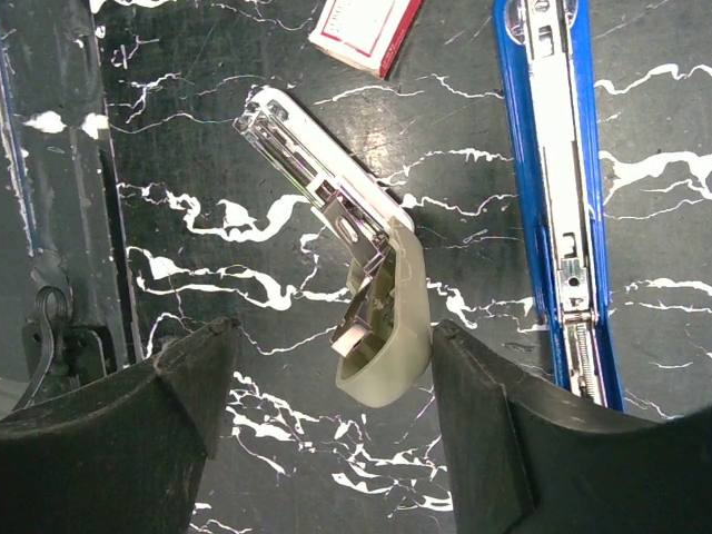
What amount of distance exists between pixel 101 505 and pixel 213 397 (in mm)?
57

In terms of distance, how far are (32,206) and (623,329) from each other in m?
0.354

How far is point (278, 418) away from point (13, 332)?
20.8cm

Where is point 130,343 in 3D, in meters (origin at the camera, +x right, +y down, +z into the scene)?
(-0.148, 0.050, 0.315)

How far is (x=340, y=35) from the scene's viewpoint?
207 millimetres

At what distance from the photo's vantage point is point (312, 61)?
23.8 centimetres

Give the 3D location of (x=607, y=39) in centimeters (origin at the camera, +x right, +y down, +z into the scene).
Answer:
(10.5, -9.5, 20.0)

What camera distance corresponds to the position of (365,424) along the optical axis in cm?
27.4

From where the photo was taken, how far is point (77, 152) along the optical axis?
29.4 cm

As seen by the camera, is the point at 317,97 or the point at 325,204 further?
the point at 317,97

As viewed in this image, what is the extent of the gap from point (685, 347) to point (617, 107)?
0.112m

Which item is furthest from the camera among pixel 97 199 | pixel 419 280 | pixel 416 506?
pixel 97 199

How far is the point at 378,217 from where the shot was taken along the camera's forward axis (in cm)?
22.0

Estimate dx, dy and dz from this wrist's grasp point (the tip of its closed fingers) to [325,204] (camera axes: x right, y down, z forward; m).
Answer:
(-0.006, -0.048, 0.070)

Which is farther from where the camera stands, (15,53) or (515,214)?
(15,53)

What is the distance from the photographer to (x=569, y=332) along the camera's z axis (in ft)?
0.673

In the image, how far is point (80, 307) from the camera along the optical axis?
320 mm

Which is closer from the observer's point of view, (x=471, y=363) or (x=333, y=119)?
(x=471, y=363)

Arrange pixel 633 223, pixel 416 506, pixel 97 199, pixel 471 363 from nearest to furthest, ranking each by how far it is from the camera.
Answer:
1. pixel 471 363
2. pixel 633 223
3. pixel 416 506
4. pixel 97 199

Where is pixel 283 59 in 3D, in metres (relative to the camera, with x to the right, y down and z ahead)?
(-0.037, -0.104, 0.241)

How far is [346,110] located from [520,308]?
0.129 meters

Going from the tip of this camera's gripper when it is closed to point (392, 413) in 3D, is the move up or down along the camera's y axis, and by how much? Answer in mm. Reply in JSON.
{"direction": "down", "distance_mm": 62}

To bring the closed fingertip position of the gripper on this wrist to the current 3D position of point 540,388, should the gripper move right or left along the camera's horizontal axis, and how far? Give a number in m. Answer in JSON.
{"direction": "right", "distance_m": 0.042}

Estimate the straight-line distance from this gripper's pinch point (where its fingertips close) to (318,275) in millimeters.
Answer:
114

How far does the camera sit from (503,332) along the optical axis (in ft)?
0.786

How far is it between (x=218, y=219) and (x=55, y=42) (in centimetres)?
14.5

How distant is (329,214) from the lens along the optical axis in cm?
21.4
